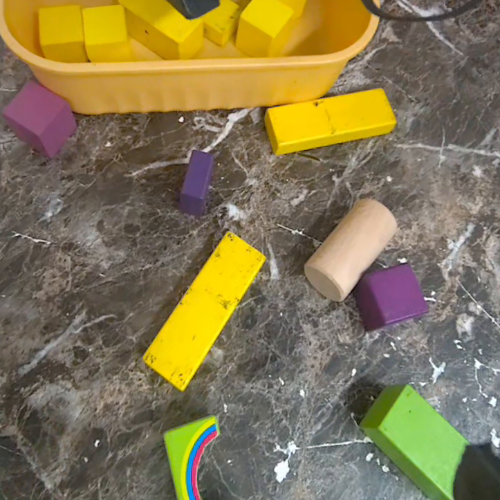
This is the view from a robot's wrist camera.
**Question:** For the shortest reach from an image edge to the beige wooden cylinder at 355,243, should the arm enter from the right or left edge? Answer in JSON.
**Answer:** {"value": "right"}

**Question:** If a divider is placed between the beige wooden cylinder at 355,243 and the yellow bar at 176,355, on which side of it in the image does the yellow bar end up, left or right? Answer in JSON.
**Answer:** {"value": "left"}

**Question:** If a printer prints this photo starting from its bottom edge, which of the beige wooden cylinder at 355,243 or the yellow bar gets printed first? Answer in JSON.
**Answer:** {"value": "the yellow bar"}

